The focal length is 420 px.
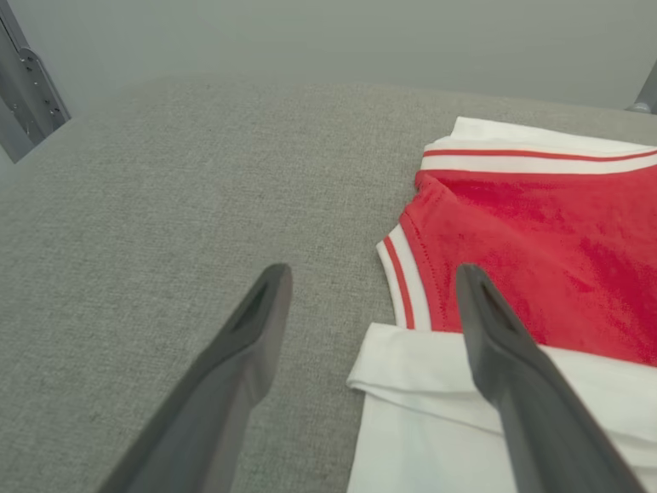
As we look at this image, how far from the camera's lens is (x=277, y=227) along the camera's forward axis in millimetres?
219

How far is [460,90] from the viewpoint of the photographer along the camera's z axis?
0.608m

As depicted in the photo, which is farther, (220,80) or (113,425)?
(220,80)

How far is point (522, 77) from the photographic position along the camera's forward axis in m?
0.578

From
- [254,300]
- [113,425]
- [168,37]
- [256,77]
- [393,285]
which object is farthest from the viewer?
[168,37]

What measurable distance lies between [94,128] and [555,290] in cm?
32.3

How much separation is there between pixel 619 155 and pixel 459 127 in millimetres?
89

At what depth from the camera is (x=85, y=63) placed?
2.322 ft

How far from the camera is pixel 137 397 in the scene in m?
0.163

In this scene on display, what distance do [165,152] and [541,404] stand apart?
0.883ft

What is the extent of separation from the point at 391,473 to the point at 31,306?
17.8cm

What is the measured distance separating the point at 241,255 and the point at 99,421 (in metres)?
0.090

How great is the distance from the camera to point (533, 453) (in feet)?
0.200

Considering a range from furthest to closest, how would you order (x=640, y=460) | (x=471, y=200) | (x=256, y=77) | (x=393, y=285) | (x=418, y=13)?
(x=418, y=13), (x=256, y=77), (x=471, y=200), (x=393, y=285), (x=640, y=460)

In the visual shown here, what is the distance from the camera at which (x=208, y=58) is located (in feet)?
2.160

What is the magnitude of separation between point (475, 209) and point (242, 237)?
0.387 ft

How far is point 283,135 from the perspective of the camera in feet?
0.920

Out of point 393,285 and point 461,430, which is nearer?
point 461,430

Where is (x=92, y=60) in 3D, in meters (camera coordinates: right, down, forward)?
(-0.385, -0.305, 0.701)

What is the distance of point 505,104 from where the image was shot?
0.310m

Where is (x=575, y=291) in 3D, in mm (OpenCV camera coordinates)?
(107, 19, 170)

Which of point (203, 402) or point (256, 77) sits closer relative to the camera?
point (203, 402)

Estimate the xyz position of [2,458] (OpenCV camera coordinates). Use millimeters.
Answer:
(-118, 77, 152)
